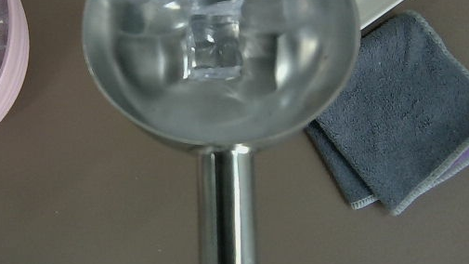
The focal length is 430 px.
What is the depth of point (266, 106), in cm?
14.9
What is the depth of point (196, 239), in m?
0.343
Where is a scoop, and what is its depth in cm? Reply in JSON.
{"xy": [300, 21], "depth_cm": 16.8}
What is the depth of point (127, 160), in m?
0.359
